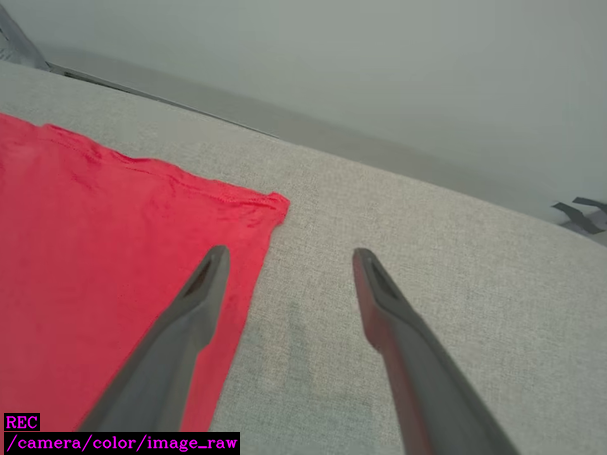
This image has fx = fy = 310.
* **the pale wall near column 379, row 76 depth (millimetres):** 423
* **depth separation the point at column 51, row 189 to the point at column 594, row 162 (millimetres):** 180
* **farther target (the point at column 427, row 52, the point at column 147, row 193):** point at column 427, row 52
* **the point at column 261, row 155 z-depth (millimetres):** 318
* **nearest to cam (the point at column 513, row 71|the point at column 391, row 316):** point at column 391, row 316
